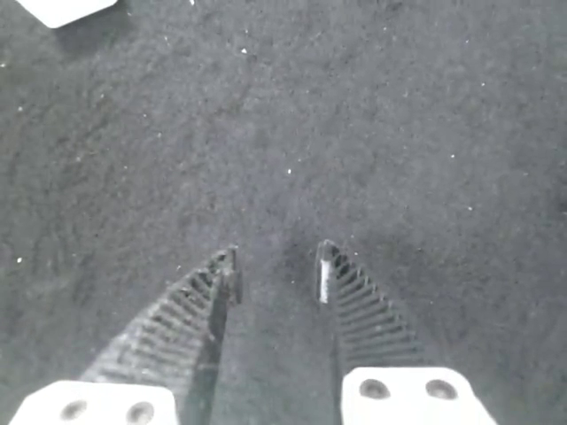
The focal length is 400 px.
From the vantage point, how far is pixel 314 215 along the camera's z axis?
144 millimetres

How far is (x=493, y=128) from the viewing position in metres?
0.141

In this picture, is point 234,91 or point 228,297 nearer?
point 228,297

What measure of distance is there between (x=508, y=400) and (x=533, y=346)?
0.021 meters

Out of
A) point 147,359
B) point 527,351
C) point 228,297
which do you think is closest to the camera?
point 147,359

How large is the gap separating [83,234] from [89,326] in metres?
0.034

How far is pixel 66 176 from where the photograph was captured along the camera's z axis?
0.149 metres

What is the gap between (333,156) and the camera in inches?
5.67

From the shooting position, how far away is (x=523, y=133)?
0.461 ft

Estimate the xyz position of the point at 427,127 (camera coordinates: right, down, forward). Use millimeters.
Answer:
(53, -28, 143)

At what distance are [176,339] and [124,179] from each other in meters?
0.079

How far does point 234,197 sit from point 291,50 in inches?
2.25

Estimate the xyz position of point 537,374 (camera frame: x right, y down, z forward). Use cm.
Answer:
(8.9, 5.8, 13.9)

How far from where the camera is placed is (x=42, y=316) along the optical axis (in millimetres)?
150

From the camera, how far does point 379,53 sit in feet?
0.471

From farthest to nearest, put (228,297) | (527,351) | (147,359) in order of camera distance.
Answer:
1. (527,351)
2. (228,297)
3. (147,359)

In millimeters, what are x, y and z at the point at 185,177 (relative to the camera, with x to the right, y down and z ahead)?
(-34, -11, 147)

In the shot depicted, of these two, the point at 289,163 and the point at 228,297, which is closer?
the point at 228,297

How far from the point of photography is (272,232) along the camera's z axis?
5.72 inches

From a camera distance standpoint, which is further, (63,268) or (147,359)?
(63,268)

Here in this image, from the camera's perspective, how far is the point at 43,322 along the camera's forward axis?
5.91 inches

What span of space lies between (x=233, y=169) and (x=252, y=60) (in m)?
0.040

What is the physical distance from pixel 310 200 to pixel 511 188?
70 mm
